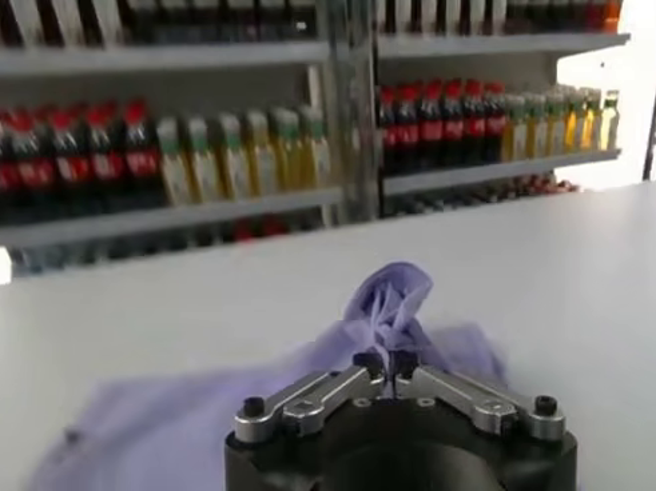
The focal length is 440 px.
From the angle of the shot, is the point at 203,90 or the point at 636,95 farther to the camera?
the point at 636,95

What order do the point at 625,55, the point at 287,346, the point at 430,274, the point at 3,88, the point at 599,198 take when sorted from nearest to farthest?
the point at 287,346 → the point at 430,274 → the point at 599,198 → the point at 3,88 → the point at 625,55

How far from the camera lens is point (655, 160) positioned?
1.326 meters

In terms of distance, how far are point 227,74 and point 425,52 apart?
575mm

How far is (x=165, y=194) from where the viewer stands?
1101 millimetres

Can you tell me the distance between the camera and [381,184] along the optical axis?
110.4cm

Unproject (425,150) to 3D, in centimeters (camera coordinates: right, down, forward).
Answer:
(28.0, -27.2, 124.6)

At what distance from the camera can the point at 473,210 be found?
69.1cm

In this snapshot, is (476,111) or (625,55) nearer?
(476,111)

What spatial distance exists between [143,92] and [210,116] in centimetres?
27.3

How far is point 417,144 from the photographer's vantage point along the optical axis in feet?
4.051

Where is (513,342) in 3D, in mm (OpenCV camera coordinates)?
(157, 82, 359)

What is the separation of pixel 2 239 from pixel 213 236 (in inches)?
19.25

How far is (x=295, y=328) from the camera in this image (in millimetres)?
409

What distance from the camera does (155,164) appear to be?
1.066m

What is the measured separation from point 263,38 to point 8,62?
0.528 m

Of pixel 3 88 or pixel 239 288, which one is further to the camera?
pixel 3 88

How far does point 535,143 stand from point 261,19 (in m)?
0.867

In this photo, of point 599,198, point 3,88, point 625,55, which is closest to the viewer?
point 599,198

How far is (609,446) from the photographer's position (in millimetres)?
253

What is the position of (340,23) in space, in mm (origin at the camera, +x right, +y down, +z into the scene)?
(29, -515, 1028)

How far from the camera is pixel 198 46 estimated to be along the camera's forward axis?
101.4 centimetres

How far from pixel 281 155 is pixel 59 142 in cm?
48.8
